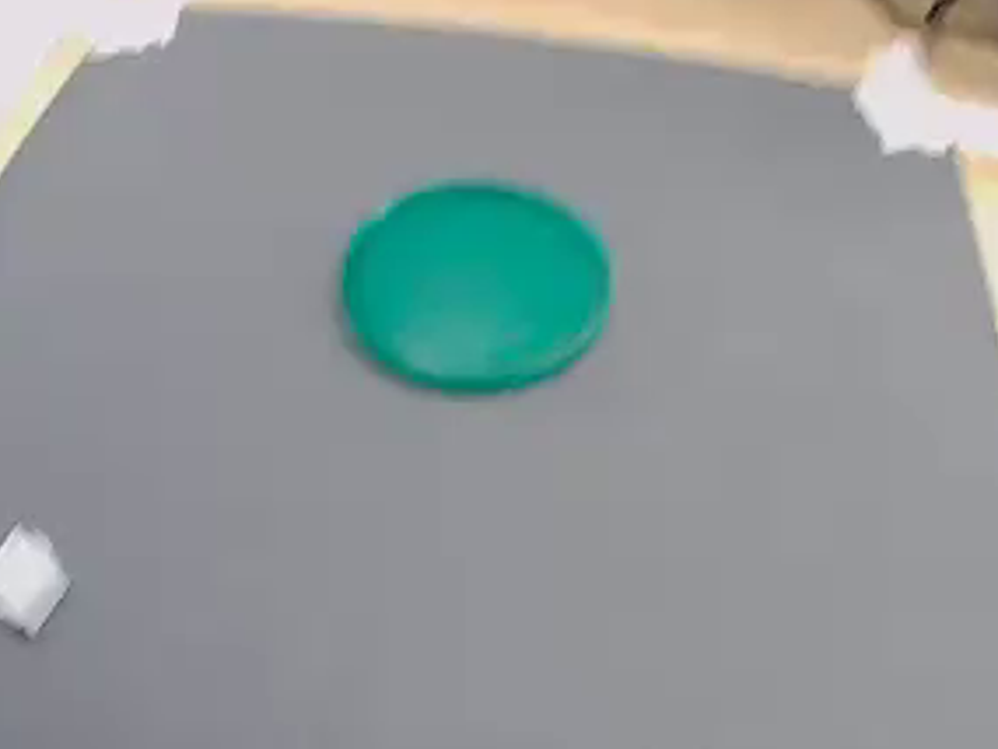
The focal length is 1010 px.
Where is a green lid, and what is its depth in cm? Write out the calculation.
Position in the image: (481, 292)
Edges: (341, 287), (611, 287)
Size in the image = 611 - 341 = 270 px
Physical size ≈ 8.6 cm
Depth = focal length · physical size / size in the image = 1010 · 8.6 / 270 = 32.2 cm
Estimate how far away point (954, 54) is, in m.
0.470
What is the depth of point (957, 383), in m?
0.311
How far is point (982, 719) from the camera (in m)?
0.223
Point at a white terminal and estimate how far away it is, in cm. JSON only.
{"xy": [22, 579], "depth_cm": 19.7}
